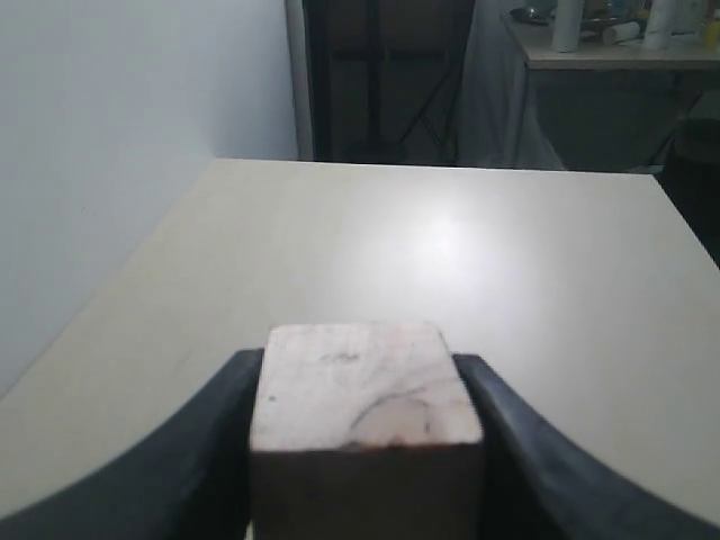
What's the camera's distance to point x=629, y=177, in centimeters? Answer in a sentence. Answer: Point x=629, y=177 sits 85.1 cm from the camera.
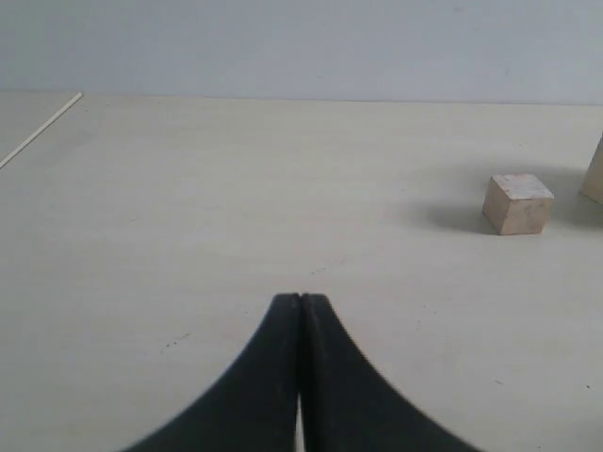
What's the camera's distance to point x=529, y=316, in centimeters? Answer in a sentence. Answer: Point x=529, y=316 sits 34.3 cm from the camera.
